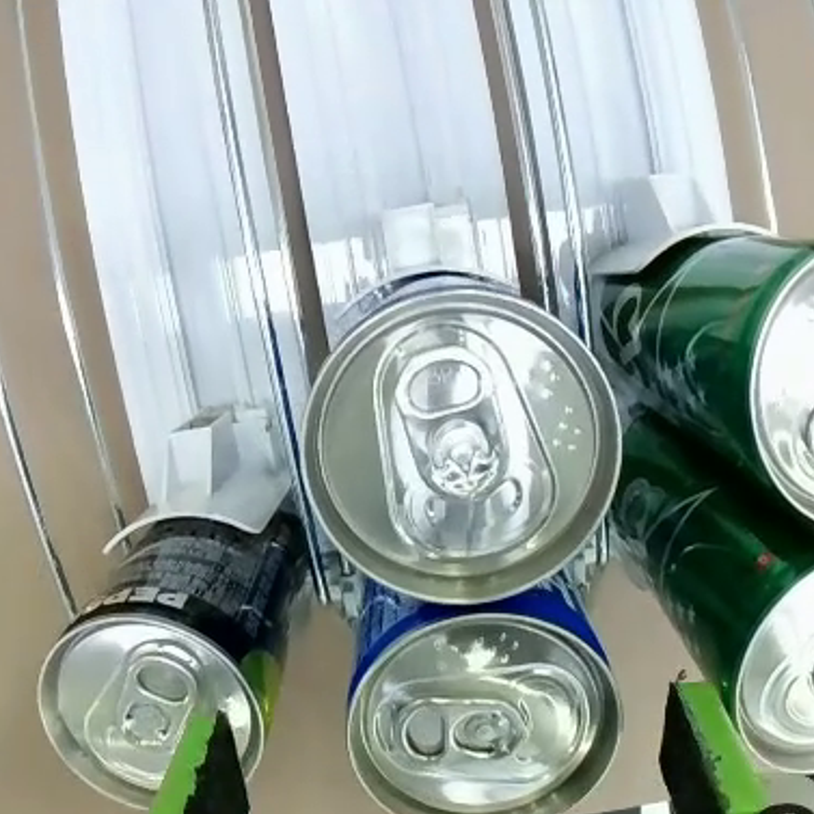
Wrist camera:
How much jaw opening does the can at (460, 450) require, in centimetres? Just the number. 5.1
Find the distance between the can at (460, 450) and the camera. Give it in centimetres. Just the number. 12.4
